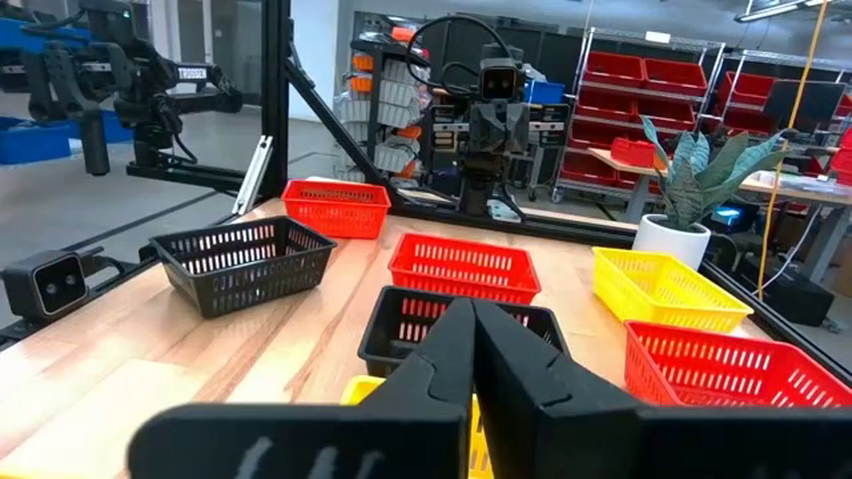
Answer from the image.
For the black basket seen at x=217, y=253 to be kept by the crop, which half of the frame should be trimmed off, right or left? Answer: Right
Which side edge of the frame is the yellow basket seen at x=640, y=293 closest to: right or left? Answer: Right
